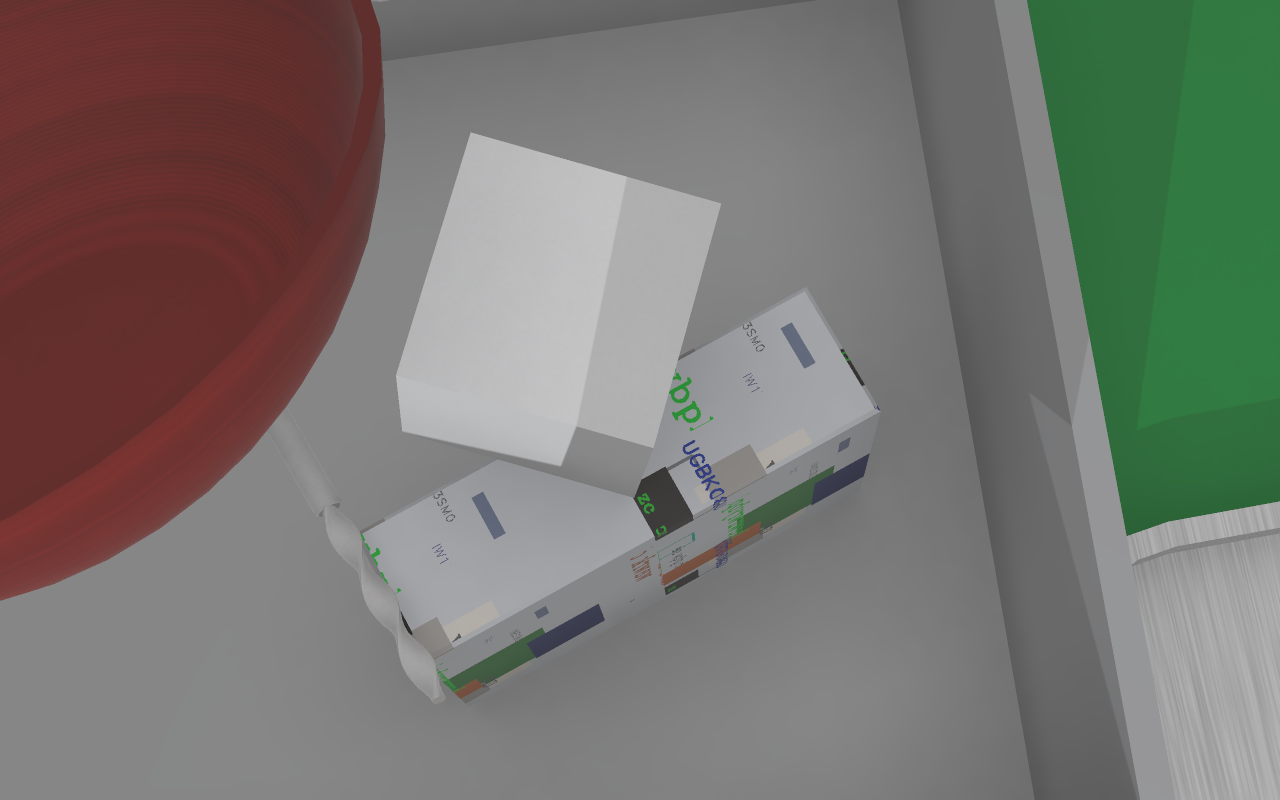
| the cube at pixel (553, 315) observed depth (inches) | 15 |
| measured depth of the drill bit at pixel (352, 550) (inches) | 16 |
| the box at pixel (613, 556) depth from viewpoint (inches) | 16 |
